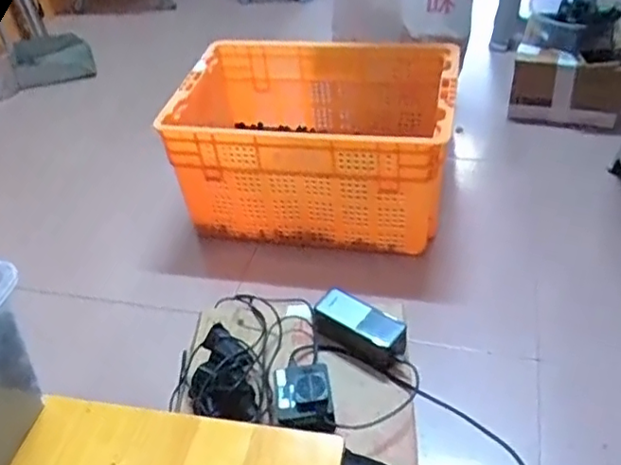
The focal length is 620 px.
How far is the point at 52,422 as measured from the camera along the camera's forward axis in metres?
0.528

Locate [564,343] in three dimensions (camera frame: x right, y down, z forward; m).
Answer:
(0.483, 0.211, 1.184)

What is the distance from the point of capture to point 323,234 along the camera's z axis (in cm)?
133.9

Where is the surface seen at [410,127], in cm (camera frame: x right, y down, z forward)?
(23.4, -24.7, 145.7)

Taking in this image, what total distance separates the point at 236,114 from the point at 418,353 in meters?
0.867

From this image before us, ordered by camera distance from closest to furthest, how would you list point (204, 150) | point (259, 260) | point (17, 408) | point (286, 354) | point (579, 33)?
point (17, 408), point (286, 354), point (204, 150), point (259, 260), point (579, 33)

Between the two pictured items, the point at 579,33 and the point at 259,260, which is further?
the point at 579,33

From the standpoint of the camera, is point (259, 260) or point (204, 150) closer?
point (204, 150)

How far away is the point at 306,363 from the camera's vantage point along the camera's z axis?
856 millimetres

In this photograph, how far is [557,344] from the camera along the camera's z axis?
46.41 inches

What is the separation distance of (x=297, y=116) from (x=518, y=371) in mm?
837

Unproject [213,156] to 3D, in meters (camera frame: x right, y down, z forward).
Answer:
(-0.198, -0.155, 1.270)

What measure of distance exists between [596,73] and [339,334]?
4.697ft

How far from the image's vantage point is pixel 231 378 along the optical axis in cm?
81.4

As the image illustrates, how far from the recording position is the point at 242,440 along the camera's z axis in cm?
49.8

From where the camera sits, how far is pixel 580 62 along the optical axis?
1.789 m

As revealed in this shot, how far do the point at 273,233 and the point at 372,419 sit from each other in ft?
2.153

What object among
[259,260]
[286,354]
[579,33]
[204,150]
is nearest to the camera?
[286,354]

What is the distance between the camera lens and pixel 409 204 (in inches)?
48.76

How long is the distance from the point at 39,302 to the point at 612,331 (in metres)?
1.135

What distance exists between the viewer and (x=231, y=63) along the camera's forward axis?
1561 millimetres

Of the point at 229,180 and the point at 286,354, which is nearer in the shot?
the point at 286,354

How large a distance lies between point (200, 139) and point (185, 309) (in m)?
0.356
